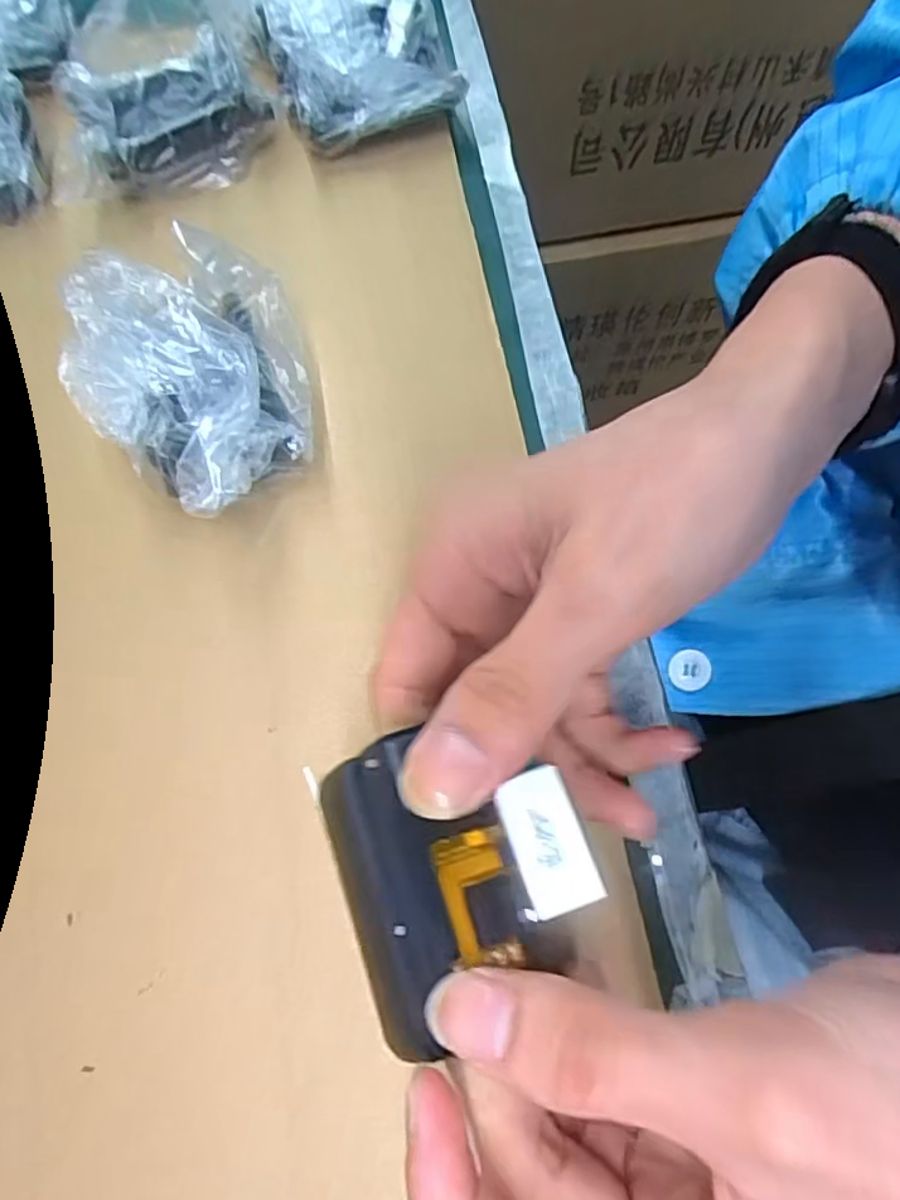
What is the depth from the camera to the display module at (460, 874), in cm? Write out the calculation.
Edges: (360, 750), (446, 1058)
True span parallel to the image plane: about 7.5 cm
Span in pixels = sqrt((446 - 360)^2 + (1058 - 750)^2) = 320 px
Focal length: about 700 px
Distance = focal length * true span / span in pixels = 700 * 7.5 / 320 = 16.4 cm
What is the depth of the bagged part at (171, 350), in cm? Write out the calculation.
Edges: (186, 224), (186, 511)
True span parallel to the image plane: about 9.7 cm
Span in pixels = 511 - 224 = 287 px
Distance = focal length * true span / span in pixels = 700 * 9.7 / 287 = 23.7 cm
